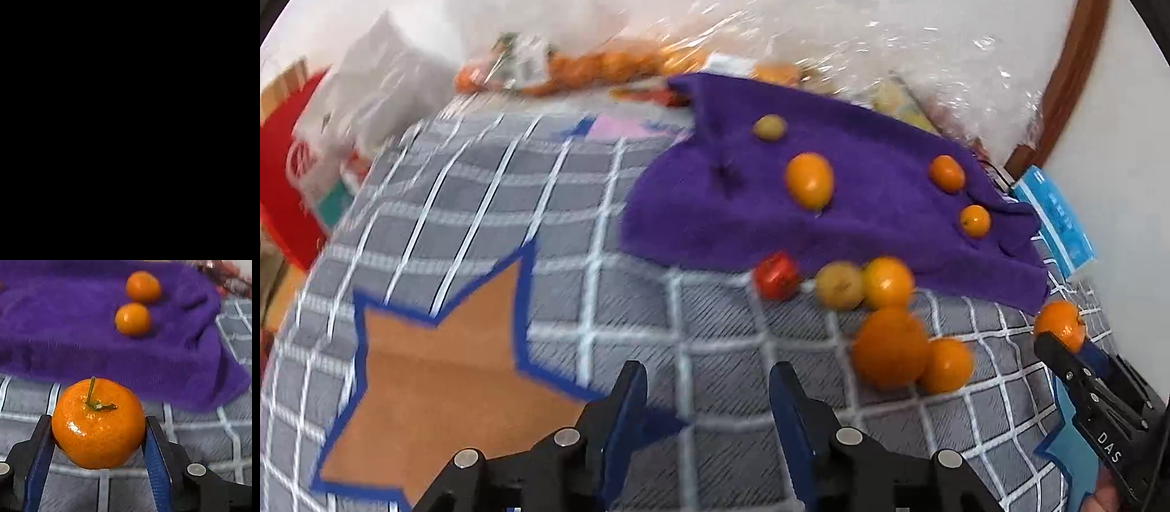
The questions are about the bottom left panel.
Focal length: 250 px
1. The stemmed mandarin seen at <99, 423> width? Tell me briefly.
About 4.1cm across.
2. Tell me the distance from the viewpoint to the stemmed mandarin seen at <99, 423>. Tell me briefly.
10.0cm from the camera.
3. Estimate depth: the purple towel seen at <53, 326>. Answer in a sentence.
That's 25.3cm.
